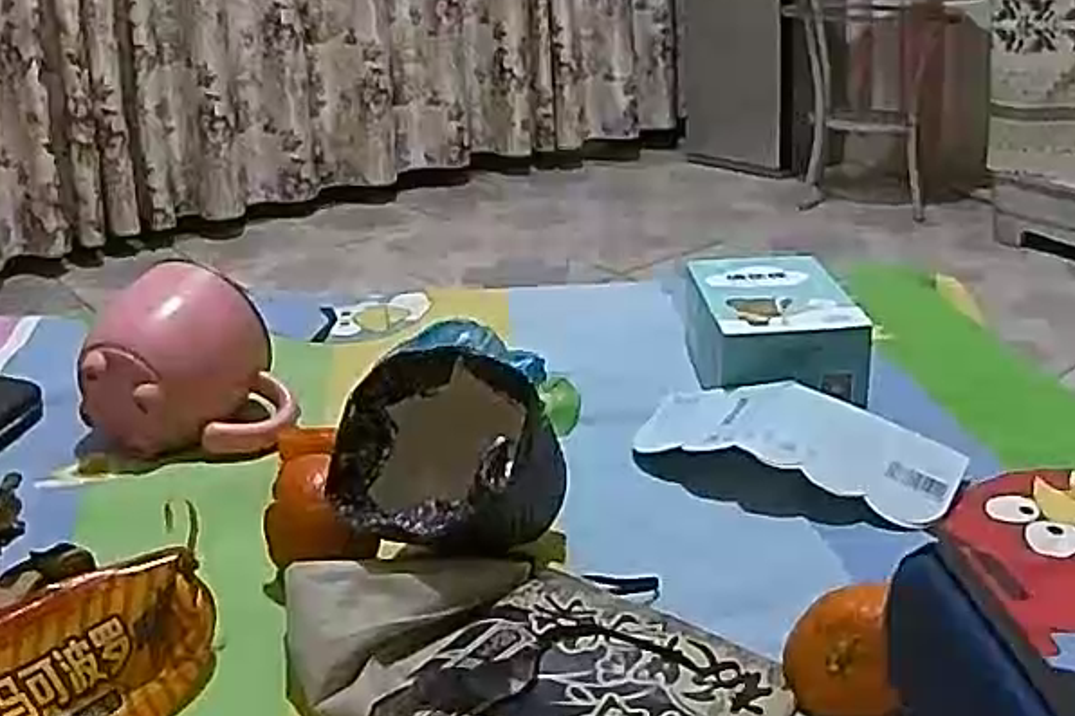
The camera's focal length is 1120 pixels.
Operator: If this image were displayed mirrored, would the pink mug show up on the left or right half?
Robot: right
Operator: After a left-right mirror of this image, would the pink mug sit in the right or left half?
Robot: right
